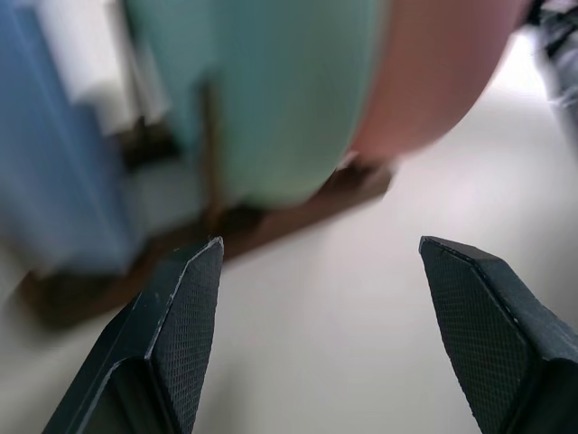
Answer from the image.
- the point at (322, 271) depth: 0.19 metres.
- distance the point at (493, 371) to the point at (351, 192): 0.16 metres.
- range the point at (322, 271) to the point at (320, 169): 0.07 metres.
